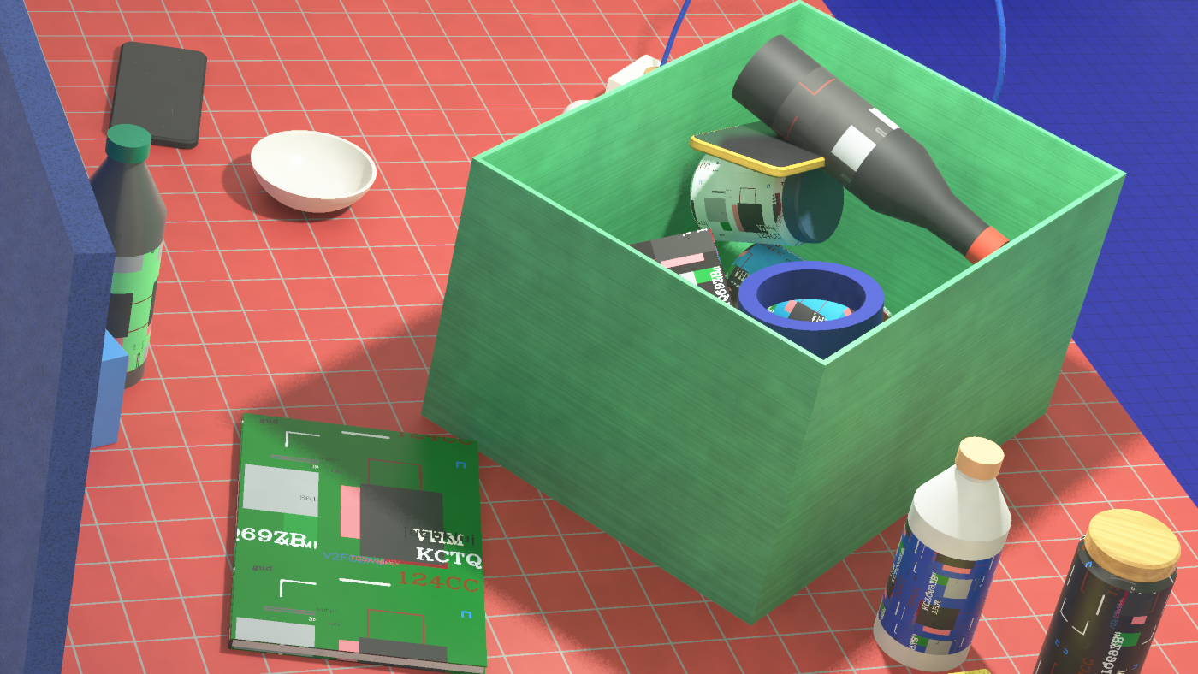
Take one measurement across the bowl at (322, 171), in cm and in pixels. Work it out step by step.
Physical span ≈ 9.5 cm
Edge pixels: (254, 171), (376, 171)
Span in the image = 376 - 254 = 122 px
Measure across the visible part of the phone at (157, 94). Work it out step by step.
Physical span ≈ 7.1 cm
Edge pixels: (115, 89), (202, 101)
Span in the image = sqrt((202 - 115)^2 + (101 - 89)^2) = 88 px
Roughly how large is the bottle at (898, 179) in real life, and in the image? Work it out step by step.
Physical span ≈ 22.9 cm
Edge pixels: (749, 60), (992, 253)
Span in the image = sqrt((992 - 749)^2 + (253 - 60)^2) = 310 px
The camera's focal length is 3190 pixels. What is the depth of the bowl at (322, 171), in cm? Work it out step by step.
Depth = focal length * physical span / span in the image = 3190 * 9.5 / 122 = 248.4 cm
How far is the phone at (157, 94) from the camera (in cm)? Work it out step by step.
Depth = focal length * physical span / span in the image = 3190 * 7.1 / 88 = 257.4 cm
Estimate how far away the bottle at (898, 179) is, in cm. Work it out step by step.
Depth = focal length * physical span / span in the image = 3190 * 22.9 / 310 = 235.6 cm
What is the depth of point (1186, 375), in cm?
424.8
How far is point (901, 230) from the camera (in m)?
2.478
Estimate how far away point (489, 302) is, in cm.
221.7
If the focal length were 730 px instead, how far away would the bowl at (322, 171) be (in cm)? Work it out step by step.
Depth = focal length * physical span / span in the image = 730 * 9.5 / 122 = 56.8 cm
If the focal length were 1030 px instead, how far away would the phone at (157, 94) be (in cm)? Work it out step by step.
Depth = focal length * physical span / span in the image = 1030 * 7.1 / 88 = 83.1 cm
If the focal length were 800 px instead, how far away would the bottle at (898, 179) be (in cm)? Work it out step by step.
Depth = focal length * physical span / span in the image = 800 * 22.9 / 310 = 59.1 cm
